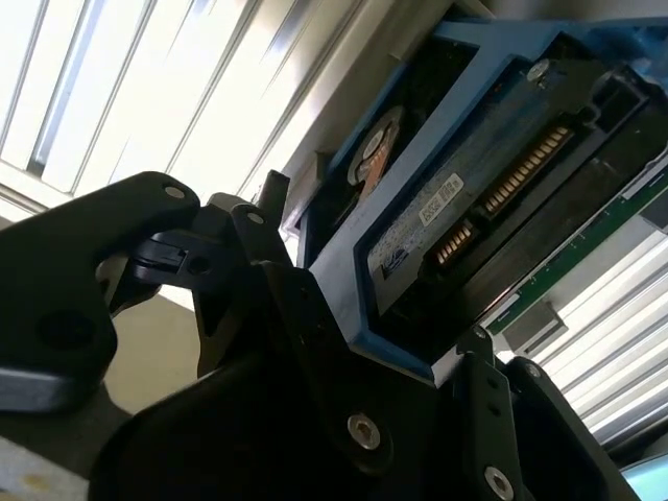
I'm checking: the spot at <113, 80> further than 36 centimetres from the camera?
No.
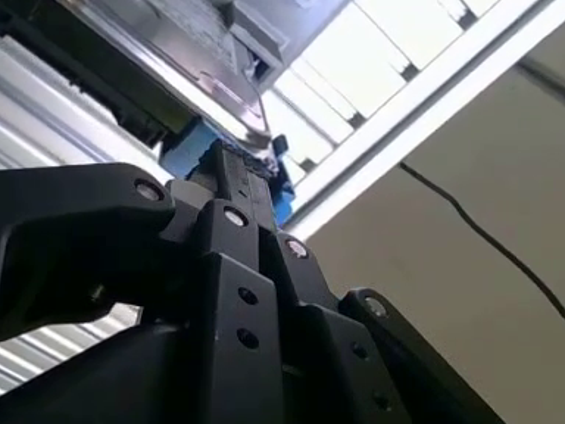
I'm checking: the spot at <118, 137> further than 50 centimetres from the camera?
No.
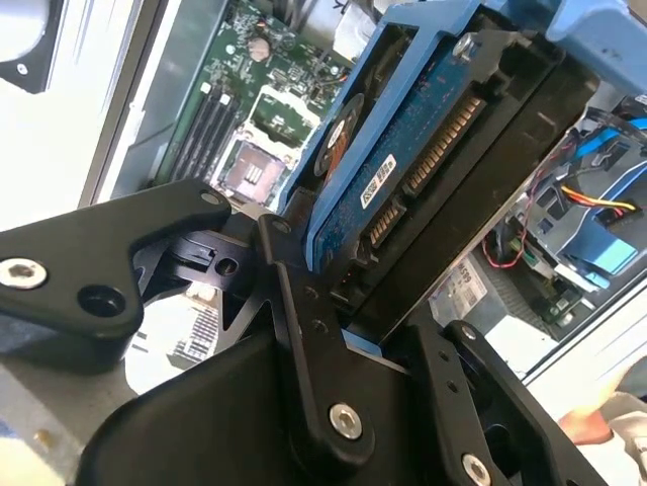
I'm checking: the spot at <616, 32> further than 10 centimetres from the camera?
No.
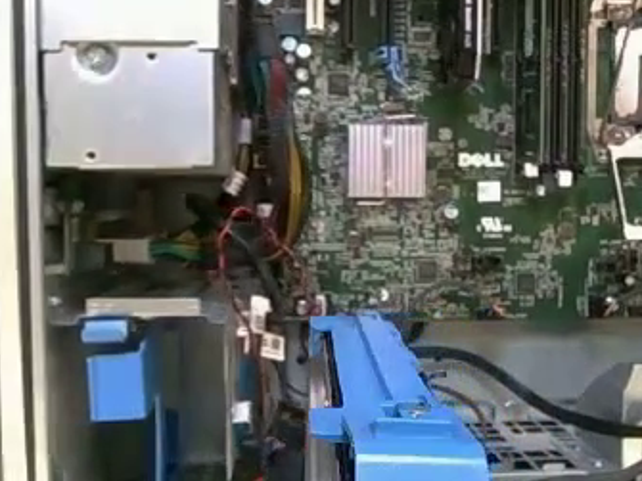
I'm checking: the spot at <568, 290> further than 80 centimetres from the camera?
No.
